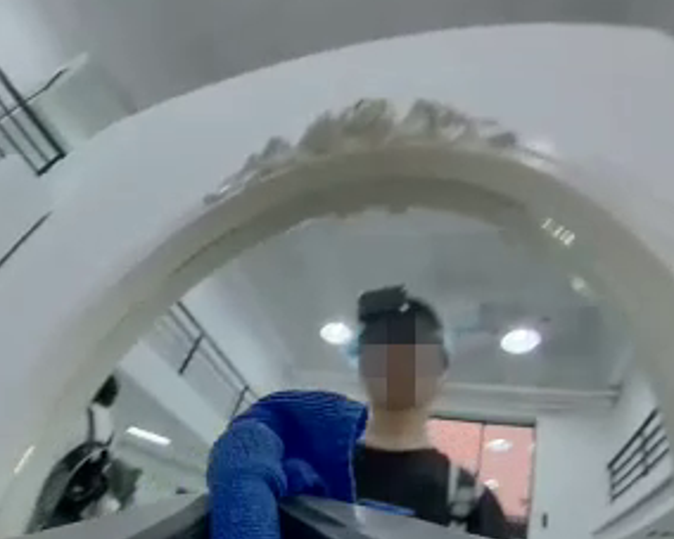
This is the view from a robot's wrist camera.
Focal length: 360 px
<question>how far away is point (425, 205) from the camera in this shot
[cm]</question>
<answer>34.7 centimeters</answer>
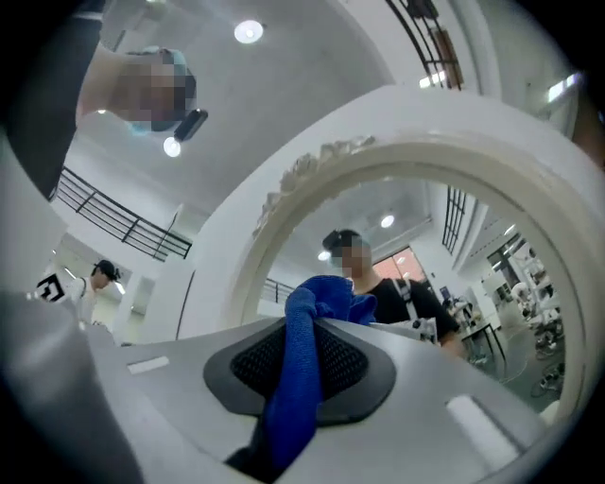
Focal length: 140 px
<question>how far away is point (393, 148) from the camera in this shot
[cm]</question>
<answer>16.4 centimeters</answer>
